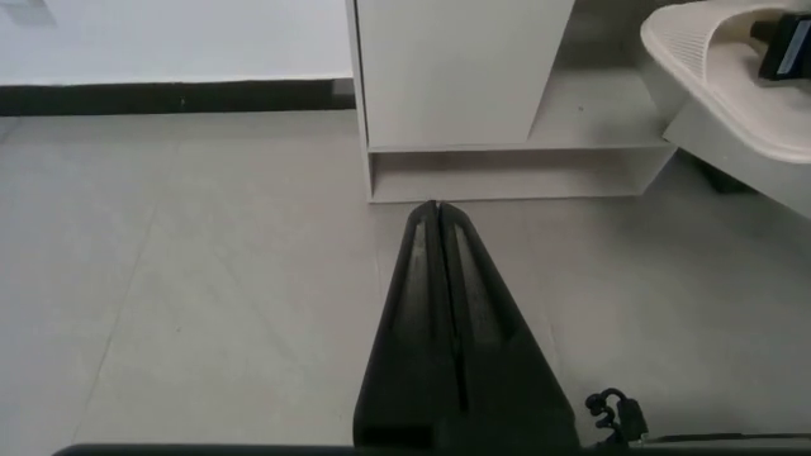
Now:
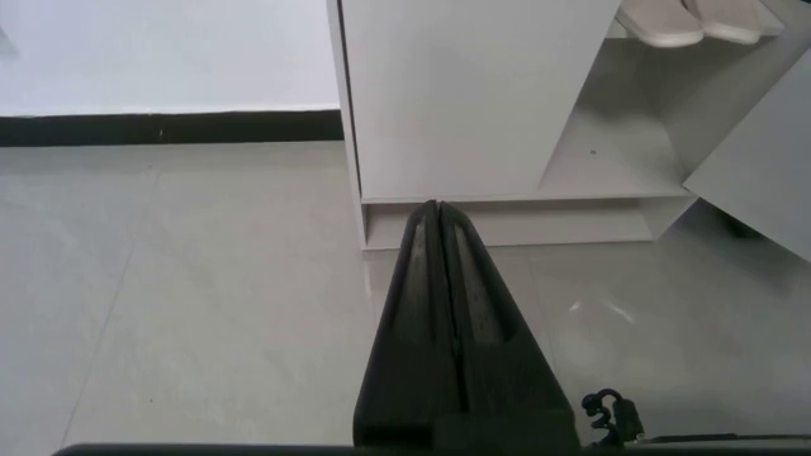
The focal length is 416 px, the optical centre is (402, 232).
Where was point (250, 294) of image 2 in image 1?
[268, 241]
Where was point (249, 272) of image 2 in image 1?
[266, 223]
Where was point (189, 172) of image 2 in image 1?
[209, 137]
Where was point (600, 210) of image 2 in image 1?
[588, 166]
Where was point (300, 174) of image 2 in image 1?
[311, 138]
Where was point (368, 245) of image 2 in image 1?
[374, 197]
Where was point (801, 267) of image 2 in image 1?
[774, 217]
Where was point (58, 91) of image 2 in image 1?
[90, 62]
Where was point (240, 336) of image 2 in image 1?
[260, 277]
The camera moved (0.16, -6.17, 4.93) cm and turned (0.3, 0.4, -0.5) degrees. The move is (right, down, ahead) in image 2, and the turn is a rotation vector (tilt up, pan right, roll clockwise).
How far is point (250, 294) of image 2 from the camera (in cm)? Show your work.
Same point in image 1: (268, 241)
Lens distortion: small
With the camera's turn undone = (268, 241) rotated by (-0.3, -0.4, 0.5) degrees = (265, 242)
Disparity in y = 242 - 294 = -52 px
Pixels from centre = 242 - 232 = 10 px
Depth = (focal length · move down - pixels from centre · move ahead) / disparity = (416 · (-6.17) - 10 · 4.93) / (-52) = (-2566.72 - 49.3) / (-52) = -2616.02 / (-52) = 50.3 cm
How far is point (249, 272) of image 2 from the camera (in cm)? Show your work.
Same point in image 1: (266, 223)
Lens distortion: small
With the camera's turn undone = (266, 223) rotated by (-0.3, -0.4, 0.5) degrees = (263, 224)
Disparity in y = 224 - 272 = -48 px
Pixels from centre = 224 - 232 = -8 px
Depth = (focal length · move down - pixels from centre · move ahead) / disparity = (416 · (-6.17) - (-8) · 4.93) / (-48) = (-2566.72 - (-39.44)) / (-48) = -2527.28 / (-48) = 52.7 cm
